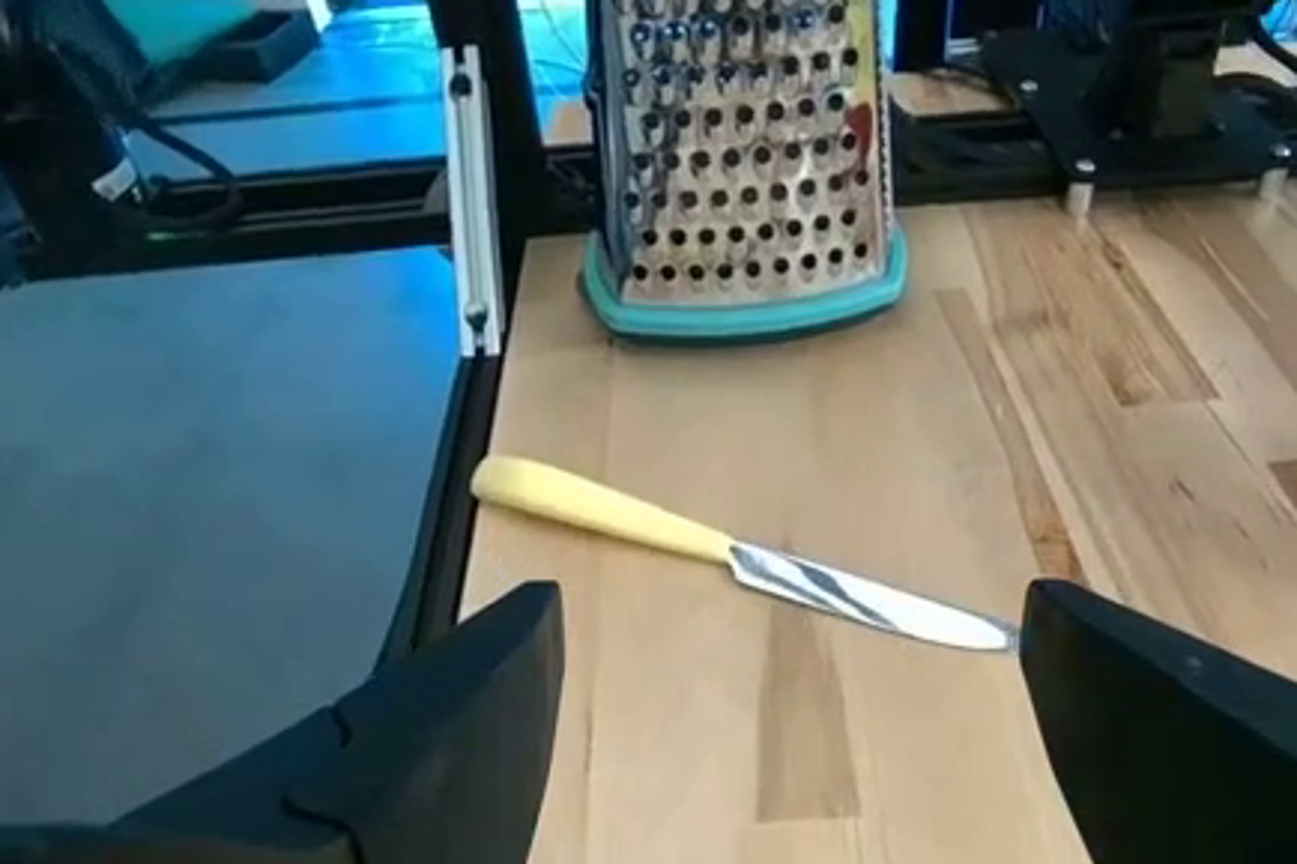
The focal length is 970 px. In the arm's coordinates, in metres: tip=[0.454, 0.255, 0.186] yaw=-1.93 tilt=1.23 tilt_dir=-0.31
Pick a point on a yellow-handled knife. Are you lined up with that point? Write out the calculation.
Yellow-handled knife: at (730, 560)
Spot straight below the gripper: below the picture
Gap right in the picture ≈ -0.030 m
Gap up in the picture ≈ 0.176 m
Picture right, in the arm's axes = (cos(yaw), sin(yaw)) = (cos(-1.93), sin(-1.93)) = (-0.352, -0.936)
Picture up, in the arm's axes = (-sin(yaw), cos(yaw)) = (0.936, -0.352)
Move = gap right × picture right + gap up × picture up = -0.030 × (-0.352, -0.936) + 0.176 × (0.936, -0.352) = (0.175, -0.034) m
Goal = tip + move = (0.454, 0.255) + (0.175, -0.034) = (0.629, 0.221) m
Length of the move = √(0.175² + (-0.034)²) = 0.178 m
Lined up (within 0.02 m)? 0.178 ≥ 0.02, so no
